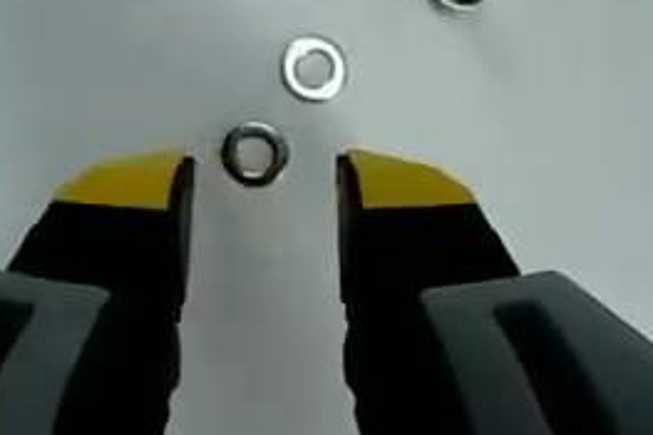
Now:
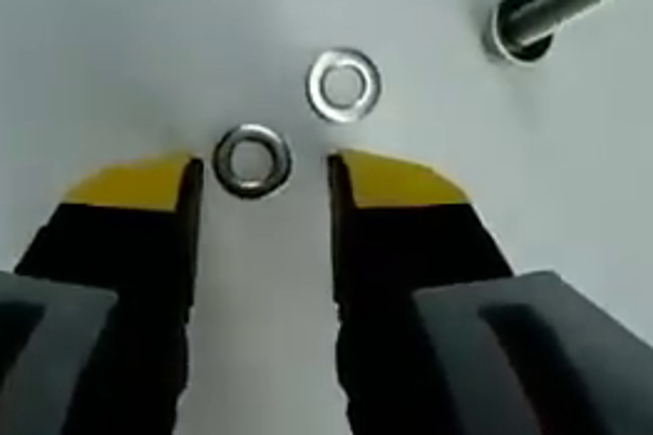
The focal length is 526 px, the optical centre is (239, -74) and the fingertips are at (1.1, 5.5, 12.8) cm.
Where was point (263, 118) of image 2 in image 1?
[255, 113]
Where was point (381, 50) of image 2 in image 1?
[339, 29]
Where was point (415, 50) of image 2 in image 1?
[371, 21]
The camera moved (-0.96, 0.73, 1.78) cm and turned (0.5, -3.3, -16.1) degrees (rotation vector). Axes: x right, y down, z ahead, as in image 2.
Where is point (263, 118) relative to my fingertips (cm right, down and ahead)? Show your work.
In image 1: (255, 113)
Lens distortion: too large to triangulate
Depth ≈ 12.9 cm
Right of the camera ≈ 0.6 cm
Down from the camera ≈ 4.9 cm
From the fingertips = (right, down, depth) - fingertips = (0.6, 4.9, 12.9) - (1.1, 5.5, 12.8) = (-0.5, -0.6, 0.1) cm
Between the fingers? yes
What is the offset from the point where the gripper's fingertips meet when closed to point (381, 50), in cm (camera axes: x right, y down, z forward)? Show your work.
In image 1: (339, 29)
Lens distortion: too large to triangulate
Depth ≈ 13.5 cm
Right of the camera ≈ 3.8 cm
Down from the camera ≈ 3.3 cm
From the fingertips = (right, down, depth) - fingertips = (3.8, 3.3, 13.5) - (1.1, 5.5, 12.8) = (2.7, -2.2, 0.7) cm
Between the fingers? no
